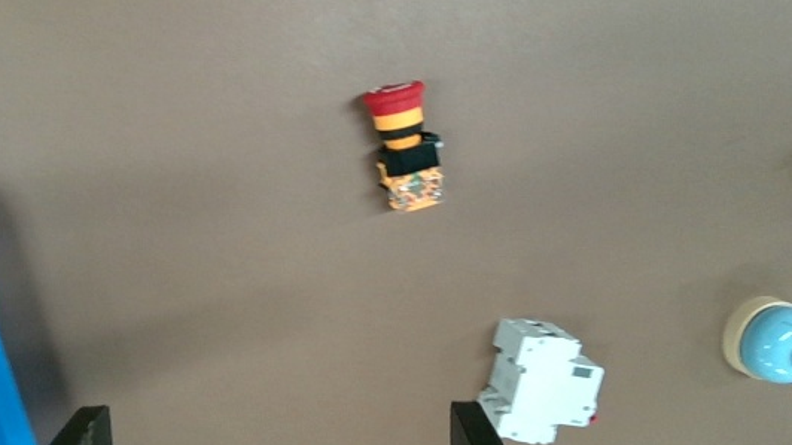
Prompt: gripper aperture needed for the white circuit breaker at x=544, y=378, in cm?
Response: 7.2 centimetres.

